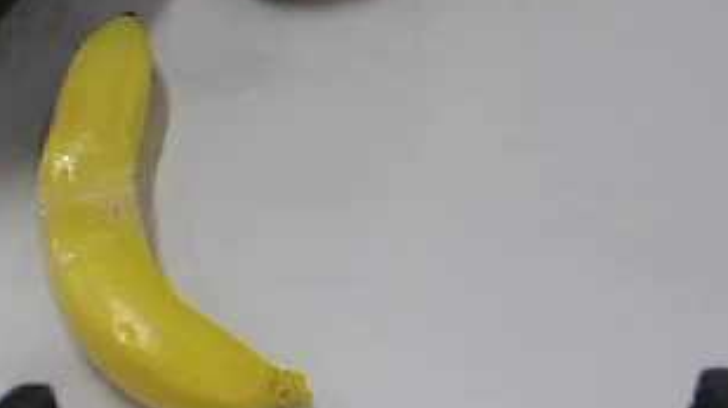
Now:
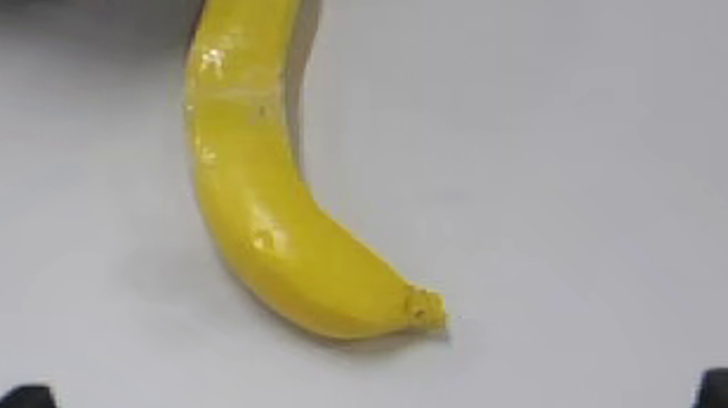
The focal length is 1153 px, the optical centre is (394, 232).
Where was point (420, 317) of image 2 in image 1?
[286, 396]
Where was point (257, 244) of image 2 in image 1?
[121, 337]
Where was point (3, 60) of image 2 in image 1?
out of view
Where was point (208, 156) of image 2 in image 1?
[66, 257]
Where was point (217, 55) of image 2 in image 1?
[69, 161]
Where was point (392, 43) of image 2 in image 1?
[240, 142]
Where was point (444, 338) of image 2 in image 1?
out of view
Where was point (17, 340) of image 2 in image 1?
out of view
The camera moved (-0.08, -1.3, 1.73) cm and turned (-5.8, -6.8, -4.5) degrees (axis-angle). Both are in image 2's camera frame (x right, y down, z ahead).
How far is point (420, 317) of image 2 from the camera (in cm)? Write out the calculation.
Match in image 1: (286, 396)
Lens distortion: small
With the camera's turn undone = (286, 396) rotated by (5.8, 6.8, 4.5) degrees = (416, 274)
Shift in y = 274 - 317 = -43 px
Pixels from centre = 274 - 232 = 42 px
Depth = (focal length × move down - pixels from centre × move ahead) / shift = (1153 × (-1.3) - 42 × 1.73) / (-43) = (-1498.9 - 72.66) / (-43) = -1571.56 / (-43) = 36.5 cm
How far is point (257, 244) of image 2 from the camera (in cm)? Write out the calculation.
Match in image 1: (121, 337)
Lens distortion: small
With the camera's turn undone = (121, 337) rotated by (5.8, 6.8, 4.5) degrees = (260, 203)
Shift in y = 203 - 244 = -41 px
Pixels from centre = 203 - 232 = -29 px
Depth = (focal length × move down - pixels from centre × move ahead) / shift = (1153 × (-1.3) - (-29) × 1.73) / (-41) = (-1498.9 - (-50.17)) / (-41) = -1448.73 / (-41) = 35.3 cm
